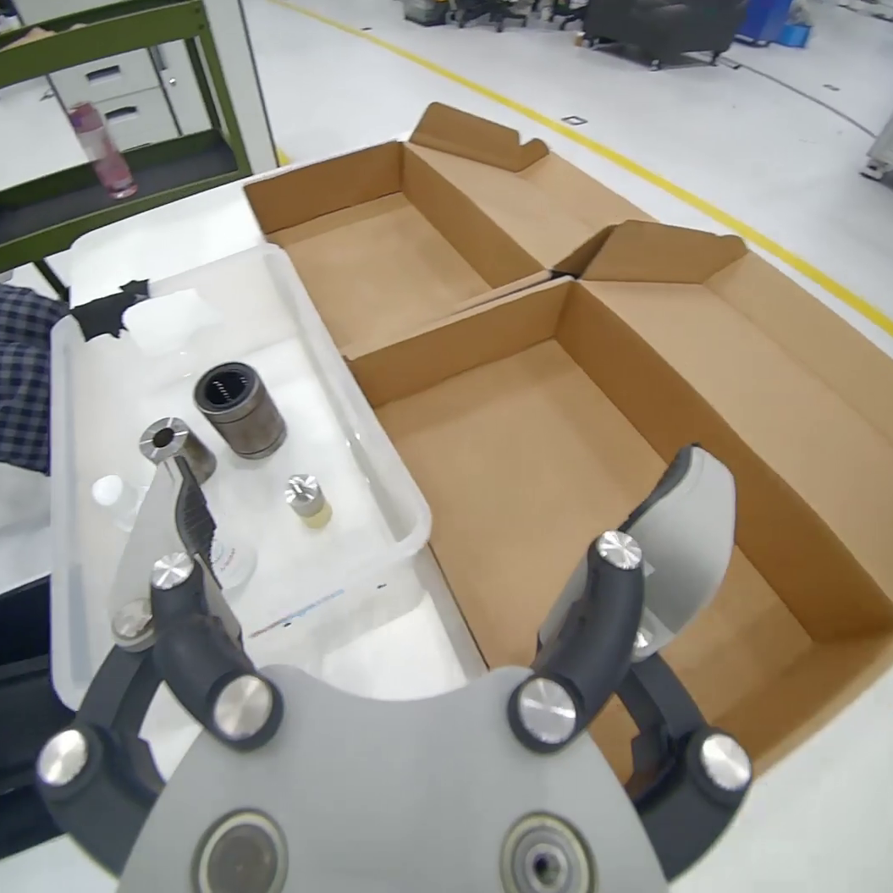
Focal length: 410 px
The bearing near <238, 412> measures five centimetres across.
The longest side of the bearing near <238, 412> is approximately eight centimetres.
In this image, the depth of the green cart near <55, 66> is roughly sixty-five centimetres.
